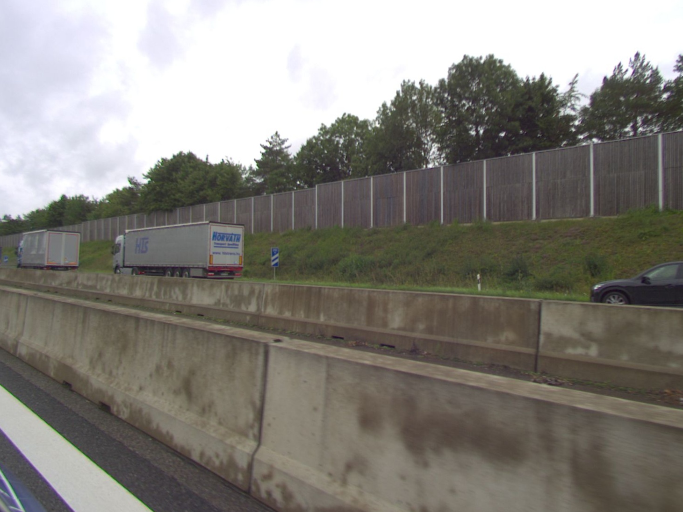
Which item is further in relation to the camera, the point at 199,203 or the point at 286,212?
the point at 199,203

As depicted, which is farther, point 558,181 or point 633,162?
point 558,181

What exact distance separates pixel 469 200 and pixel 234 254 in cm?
1899

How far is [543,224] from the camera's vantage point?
1232 inches

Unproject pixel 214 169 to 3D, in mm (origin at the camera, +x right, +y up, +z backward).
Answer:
(-18556, 12327, -69888)

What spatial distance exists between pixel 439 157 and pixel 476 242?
1064 cm

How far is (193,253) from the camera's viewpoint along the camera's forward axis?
31613mm

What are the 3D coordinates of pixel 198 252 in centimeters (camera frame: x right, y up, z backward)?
(-922, 27, -3098)

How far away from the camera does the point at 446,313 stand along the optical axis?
21.8 ft

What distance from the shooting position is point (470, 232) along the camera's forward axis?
1362 inches

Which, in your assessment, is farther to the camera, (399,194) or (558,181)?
(399,194)

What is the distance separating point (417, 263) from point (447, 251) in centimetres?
272

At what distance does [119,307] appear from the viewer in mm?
14614

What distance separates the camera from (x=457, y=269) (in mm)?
30402

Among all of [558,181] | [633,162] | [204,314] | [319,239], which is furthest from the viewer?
[319,239]

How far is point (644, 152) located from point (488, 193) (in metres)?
10.9

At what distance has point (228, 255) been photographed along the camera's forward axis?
95.3 ft

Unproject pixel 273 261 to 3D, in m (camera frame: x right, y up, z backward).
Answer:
(-6.37, -0.46, -44.39)

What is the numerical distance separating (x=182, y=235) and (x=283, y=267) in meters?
11.4

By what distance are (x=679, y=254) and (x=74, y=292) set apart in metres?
28.0

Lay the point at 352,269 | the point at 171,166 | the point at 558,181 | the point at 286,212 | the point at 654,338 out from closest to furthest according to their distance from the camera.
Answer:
the point at 654,338 → the point at 558,181 → the point at 352,269 → the point at 286,212 → the point at 171,166

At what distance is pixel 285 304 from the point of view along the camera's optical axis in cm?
935

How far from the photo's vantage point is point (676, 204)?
26.7 metres
